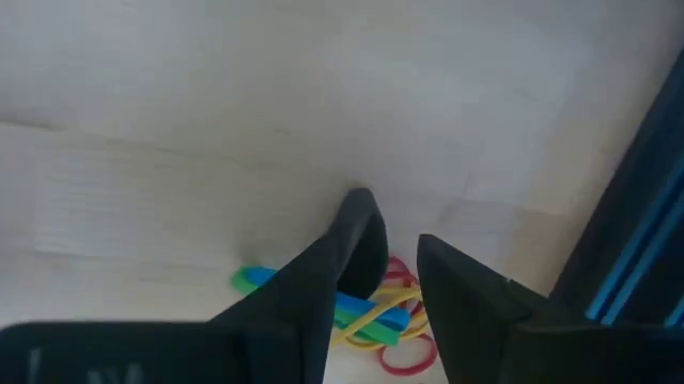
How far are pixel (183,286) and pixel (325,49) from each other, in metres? about 0.109 m
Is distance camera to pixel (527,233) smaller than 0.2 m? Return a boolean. true
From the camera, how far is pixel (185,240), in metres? about 0.134 m
